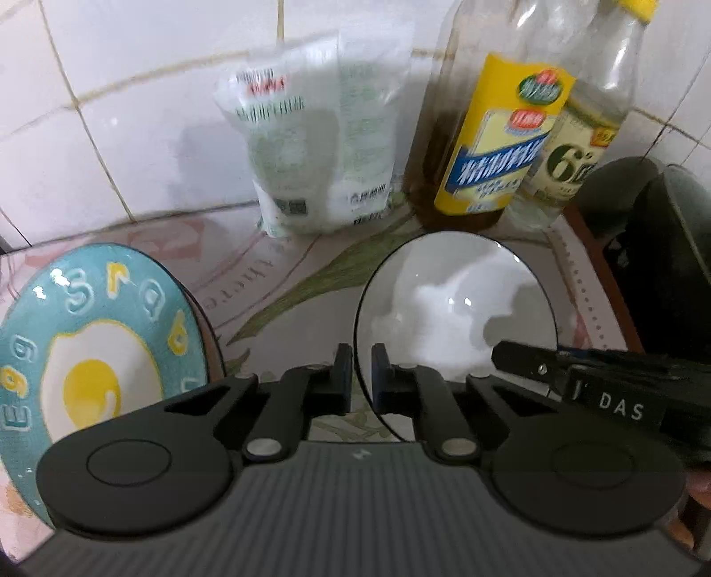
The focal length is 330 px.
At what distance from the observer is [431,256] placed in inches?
7.30

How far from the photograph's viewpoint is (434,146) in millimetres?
227

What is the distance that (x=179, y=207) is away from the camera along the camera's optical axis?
0.839ft

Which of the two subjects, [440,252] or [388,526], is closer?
[388,526]

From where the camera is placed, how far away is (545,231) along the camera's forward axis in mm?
280

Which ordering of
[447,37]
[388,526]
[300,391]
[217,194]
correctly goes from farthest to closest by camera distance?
[217,194]
[447,37]
[300,391]
[388,526]

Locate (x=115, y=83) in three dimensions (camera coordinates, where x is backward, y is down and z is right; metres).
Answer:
(-0.143, -0.123, -0.155)

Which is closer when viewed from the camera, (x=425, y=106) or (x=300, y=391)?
(x=300, y=391)

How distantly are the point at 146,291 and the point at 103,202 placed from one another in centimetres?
12.2

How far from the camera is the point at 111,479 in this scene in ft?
0.134

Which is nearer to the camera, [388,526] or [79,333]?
[388,526]

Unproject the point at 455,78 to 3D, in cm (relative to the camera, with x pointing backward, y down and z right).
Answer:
(-17.6, -12.3, 6.2)

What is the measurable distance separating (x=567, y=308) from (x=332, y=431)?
0.703 ft

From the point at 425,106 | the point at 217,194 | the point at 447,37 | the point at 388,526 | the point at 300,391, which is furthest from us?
the point at 217,194

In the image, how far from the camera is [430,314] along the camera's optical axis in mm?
196

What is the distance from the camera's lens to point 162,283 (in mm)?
176

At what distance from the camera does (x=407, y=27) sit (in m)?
0.163

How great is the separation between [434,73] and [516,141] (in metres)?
0.074

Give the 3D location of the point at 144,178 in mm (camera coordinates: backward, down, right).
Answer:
(-219, -77, -170)

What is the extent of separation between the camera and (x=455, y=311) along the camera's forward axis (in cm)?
19.7

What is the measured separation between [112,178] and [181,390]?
0.591 feet

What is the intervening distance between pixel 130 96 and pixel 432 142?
0.717ft

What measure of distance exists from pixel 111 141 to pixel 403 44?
0.213 metres
